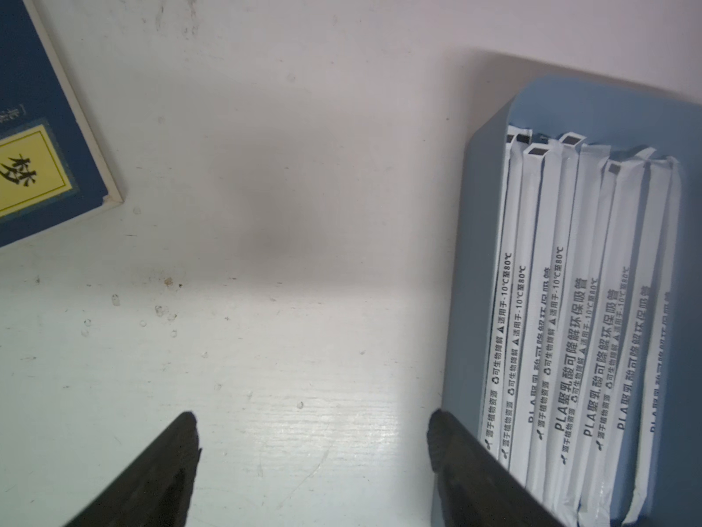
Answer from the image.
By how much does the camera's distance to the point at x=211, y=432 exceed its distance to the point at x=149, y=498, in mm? 99
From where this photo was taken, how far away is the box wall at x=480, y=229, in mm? 165
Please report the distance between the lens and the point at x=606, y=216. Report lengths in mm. 209
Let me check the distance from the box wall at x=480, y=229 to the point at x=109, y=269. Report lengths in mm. 196
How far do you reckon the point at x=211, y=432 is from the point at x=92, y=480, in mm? 64
